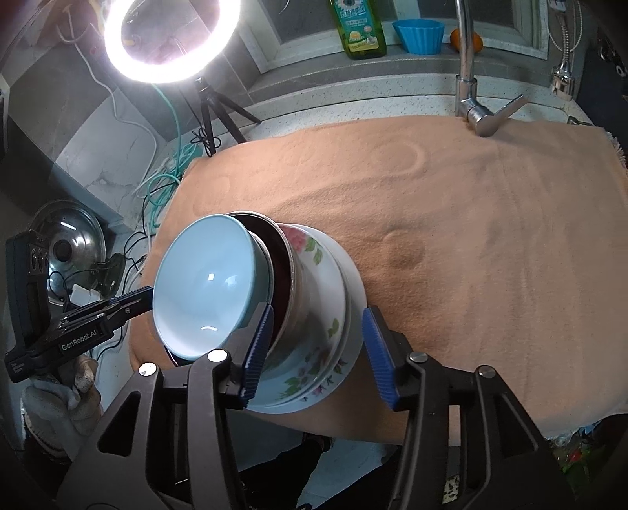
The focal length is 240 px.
The additional distance from the camera to the surface at 326,202, beyond the surface at 256,238, is 125 millimetres.
The surface at 240,160 lies at roughly 411 millimetres from the camera.
The surface at 413,203 lies at roughly 256 millimetres from the camera.
From the viewpoint of this photo, the surface at 411,182 is 269 millimetres away.
Straight-line distance, the surface at 256,238 to the surface at 326,202: 146 millimetres.
The range from the camera to the surface at 218,122 is 545 millimetres.
The depth at the surface at 456,283 is 207 millimetres.
A string stretched from the surface at 240,160 to the surface at 456,283 would measure 396 millimetres.
